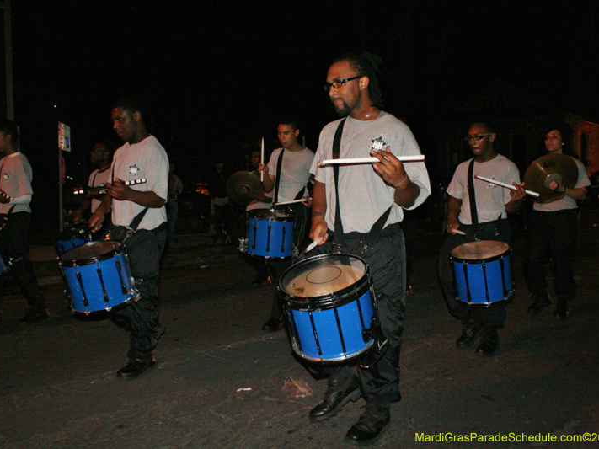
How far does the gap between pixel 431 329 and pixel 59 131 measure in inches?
351

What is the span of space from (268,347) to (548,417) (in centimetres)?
250

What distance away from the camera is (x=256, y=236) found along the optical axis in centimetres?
586

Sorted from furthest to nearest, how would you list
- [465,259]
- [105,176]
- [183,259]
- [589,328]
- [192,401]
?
[183,259] → [105,176] → [589,328] → [465,259] → [192,401]

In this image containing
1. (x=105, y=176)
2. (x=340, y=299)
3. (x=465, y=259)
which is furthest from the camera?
(x=105, y=176)

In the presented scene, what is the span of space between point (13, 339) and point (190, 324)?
5.99ft

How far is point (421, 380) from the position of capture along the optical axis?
4.43 metres

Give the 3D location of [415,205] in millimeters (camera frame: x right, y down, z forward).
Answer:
(695, -111, 3337)

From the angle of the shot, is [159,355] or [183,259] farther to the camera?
[183,259]

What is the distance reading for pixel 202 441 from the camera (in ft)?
11.2

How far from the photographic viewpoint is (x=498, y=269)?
4.88m

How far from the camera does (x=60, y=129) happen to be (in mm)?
11209

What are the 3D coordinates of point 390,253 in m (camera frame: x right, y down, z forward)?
(0.56, 0.18, 3.43)

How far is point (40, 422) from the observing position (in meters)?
3.71

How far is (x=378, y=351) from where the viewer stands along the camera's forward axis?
323 cm

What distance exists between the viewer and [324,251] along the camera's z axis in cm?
358

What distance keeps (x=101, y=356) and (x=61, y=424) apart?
1.41 meters

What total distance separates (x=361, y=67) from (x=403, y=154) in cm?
60

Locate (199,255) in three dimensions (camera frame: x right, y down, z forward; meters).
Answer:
(-2.19, 0.68, 12.04)

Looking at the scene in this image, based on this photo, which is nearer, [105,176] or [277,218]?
[277,218]

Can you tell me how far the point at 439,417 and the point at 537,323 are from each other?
2.97 m

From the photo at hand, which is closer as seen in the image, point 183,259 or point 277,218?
point 277,218

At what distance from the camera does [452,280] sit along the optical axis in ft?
16.9
